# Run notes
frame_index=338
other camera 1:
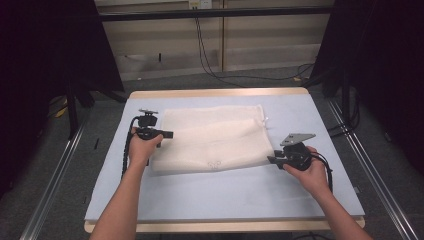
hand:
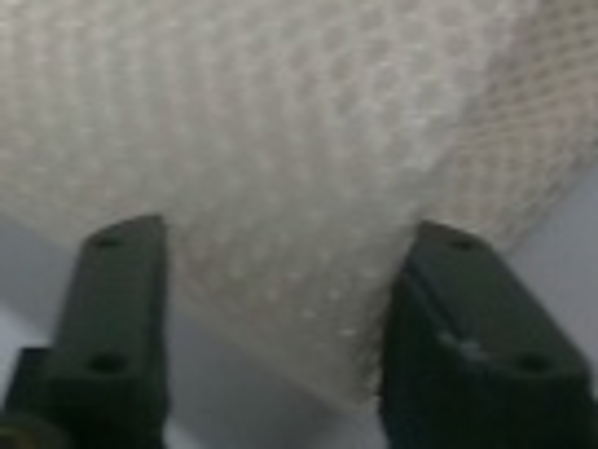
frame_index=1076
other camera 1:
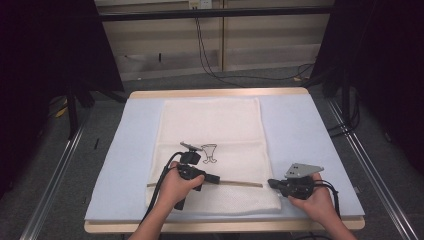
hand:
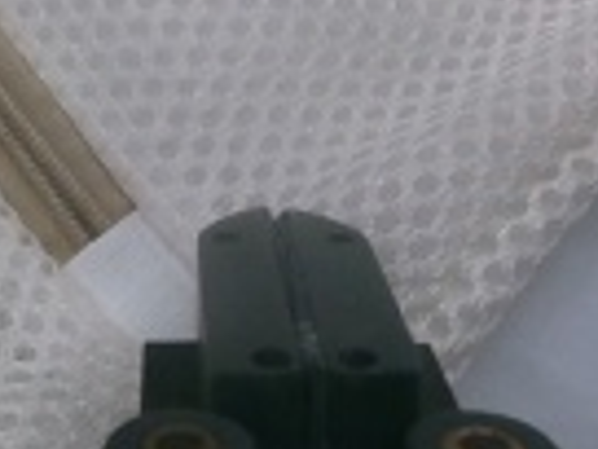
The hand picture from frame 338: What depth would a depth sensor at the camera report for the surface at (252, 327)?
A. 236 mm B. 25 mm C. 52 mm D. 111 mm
D
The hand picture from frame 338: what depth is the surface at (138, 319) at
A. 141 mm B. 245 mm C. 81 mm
C
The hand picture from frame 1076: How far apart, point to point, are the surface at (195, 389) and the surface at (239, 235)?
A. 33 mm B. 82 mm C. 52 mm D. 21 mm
D
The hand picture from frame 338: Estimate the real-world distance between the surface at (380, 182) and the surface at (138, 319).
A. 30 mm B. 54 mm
A
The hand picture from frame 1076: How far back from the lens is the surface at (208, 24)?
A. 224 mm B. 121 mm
B
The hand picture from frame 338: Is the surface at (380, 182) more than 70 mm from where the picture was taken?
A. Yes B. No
A
